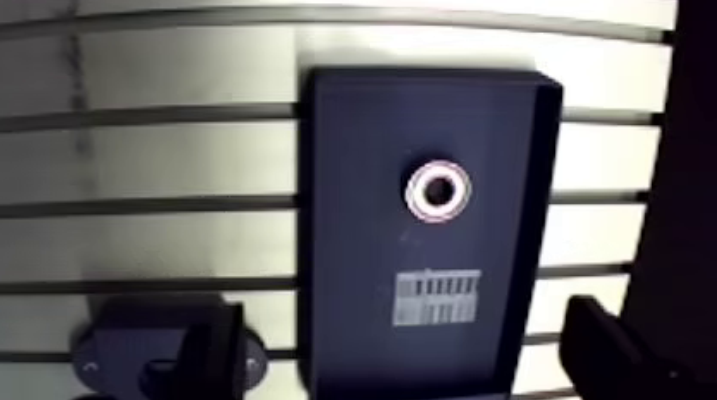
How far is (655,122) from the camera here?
0.37m

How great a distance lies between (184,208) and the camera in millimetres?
348

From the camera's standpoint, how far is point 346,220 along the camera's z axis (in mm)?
355

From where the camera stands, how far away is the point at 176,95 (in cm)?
32.0

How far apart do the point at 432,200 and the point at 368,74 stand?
78 millimetres

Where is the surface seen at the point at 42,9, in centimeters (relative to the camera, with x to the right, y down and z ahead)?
(-15.4, -9.7, 29.0)

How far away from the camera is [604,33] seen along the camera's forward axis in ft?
1.14

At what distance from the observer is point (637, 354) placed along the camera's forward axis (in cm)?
13.9

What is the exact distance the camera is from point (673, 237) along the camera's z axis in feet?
5.12

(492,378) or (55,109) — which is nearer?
(55,109)

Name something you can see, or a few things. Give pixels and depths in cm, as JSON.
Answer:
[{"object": "tray", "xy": [425, 79], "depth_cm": 31.8}, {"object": "bearing", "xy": [437, 191], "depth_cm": 35.4}]

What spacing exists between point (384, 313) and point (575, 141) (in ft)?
0.49

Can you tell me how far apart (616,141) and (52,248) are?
0.33 m

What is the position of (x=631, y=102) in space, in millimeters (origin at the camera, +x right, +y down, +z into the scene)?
(160, -58, 360)

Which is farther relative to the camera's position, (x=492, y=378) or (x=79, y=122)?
(x=492, y=378)

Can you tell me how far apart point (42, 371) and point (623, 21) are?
0.41m

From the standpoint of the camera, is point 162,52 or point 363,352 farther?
point 363,352

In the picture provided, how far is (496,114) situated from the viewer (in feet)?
1.13
